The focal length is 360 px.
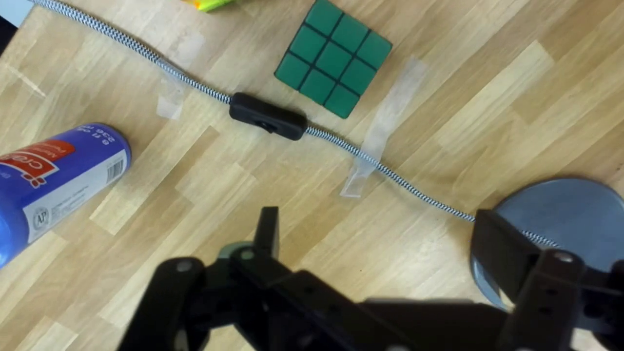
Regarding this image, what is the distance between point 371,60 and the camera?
0.725 feet

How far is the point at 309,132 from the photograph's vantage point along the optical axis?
284 mm

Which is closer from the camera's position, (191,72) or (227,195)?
(191,72)

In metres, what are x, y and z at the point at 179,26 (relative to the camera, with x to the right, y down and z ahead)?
(-0.097, -0.110, 0.261)

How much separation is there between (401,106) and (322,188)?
0.311 feet

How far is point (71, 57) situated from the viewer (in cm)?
26.6

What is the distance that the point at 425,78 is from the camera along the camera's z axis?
11.06 inches

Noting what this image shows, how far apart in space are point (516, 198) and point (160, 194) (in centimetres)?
30.6

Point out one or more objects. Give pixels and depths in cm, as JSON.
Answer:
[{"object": "table", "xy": [146, 233], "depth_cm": 31.6}]

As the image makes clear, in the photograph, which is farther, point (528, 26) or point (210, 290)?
point (528, 26)

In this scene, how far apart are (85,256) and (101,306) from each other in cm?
5.6

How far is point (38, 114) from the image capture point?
0.28m

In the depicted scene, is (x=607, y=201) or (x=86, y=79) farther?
(x=607, y=201)

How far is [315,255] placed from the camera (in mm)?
332

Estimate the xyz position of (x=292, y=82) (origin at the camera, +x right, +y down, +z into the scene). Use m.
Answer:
(-0.012, -0.059, 0.224)

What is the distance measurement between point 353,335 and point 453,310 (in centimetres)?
3.4

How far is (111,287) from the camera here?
13.12 inches

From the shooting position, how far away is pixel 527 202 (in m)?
0.31
